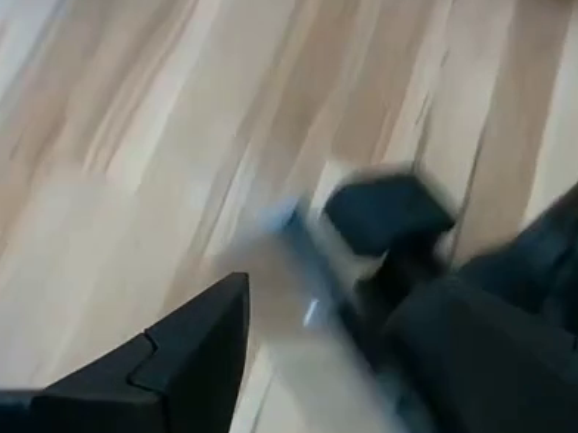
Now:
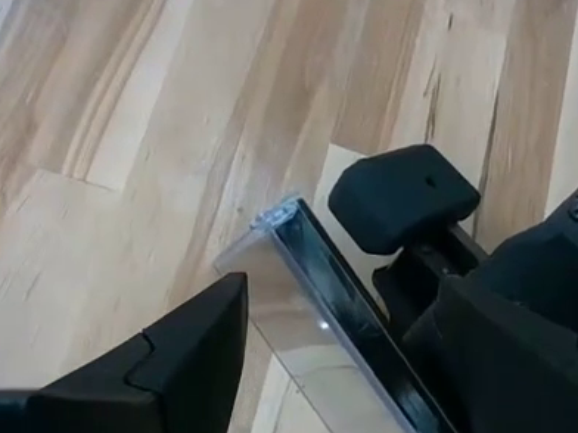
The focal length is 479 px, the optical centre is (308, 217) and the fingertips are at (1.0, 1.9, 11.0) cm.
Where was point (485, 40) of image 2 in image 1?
[476, 75]
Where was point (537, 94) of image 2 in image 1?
[520, 127]
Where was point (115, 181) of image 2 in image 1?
[132, 177]
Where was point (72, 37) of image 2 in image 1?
[104, 43]
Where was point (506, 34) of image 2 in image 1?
[496, 73]
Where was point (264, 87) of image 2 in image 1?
[272, 103]
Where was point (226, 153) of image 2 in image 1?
[233, 159]
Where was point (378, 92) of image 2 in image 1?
[375, 113]
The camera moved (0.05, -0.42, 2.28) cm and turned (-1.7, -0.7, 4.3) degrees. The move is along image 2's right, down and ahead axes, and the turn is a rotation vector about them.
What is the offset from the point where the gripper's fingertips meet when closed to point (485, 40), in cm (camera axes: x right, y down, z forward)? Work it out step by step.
In image 1: (476, 75)
Lens distortion: small
Without the rotation = (476, 75) rotated by (1.7, 0.7, -4.3) degrees = (472, 46)
Shift in x = 472 − 485 = -13 px
Pixels from centre = 472 − 308 = 164 px
Depth = (focal length × move right − pixels from centre × move ahead) ÷ shift = (479 × 0.05 − 164 × 2.28) ÷ (-13) = (23.95 − 373.92) ÷ (-13) = -349.97 ÷ (-13) = 26.9 cm
Right of the camera ≈ 10.0 cm
Down from the camera ≈ -10.1 cm
Offset = (right, down, depth) − fingertips = (10.0, -10.1, 26.9) − (1.0, 1.9, 11.0) = (9.0, -12.0, 15.9) cm
Between the fingers? no
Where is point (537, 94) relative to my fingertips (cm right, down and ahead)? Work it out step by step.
In image 1: (520, 127)
Lens distortion: small
Without the rotation = (520, 127) rotated by (1.7, 0.7, -4.3) degrees = (520, 96)
Shift in x = 520 − 537 = -17 px
Pixels from centre = 520 − 308 = 212 px
Depth = (focal length × move right − pixels from centre × move ahead) ÷ shift = (479 × 0.05 − 212 × 2.28) ÷ (-17) = (23.95 − 483.36) ÷ (-17) = -459.41 ÷ (-17) = 27.0 cm
Right of the camera = (x − centre x) × depth ÷ focal length = (537 − 308) × 27.0 ÷ 479 = 12.9 cm
Down from the camera = (y − centre y) × depth ÷ focal length = (94 − 217) × 27.0 ÷ 479 = -6.9 cm
Offset = (right, down, depth) − fingertips = (12.9, -6.9, 27.0) − (1.0, 1.9, 11.0) = (11.9, -8.8, 16.0) cm
Between the fingers? no
